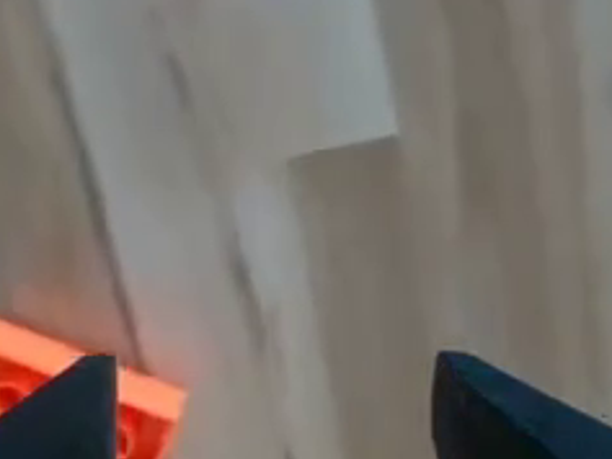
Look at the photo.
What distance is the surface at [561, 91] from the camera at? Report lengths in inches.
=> 9.8
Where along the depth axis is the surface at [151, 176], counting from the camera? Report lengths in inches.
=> 9.7
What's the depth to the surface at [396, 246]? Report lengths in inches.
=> 10.1
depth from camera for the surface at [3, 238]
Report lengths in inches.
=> 9.8
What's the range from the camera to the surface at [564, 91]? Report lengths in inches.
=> 9.8
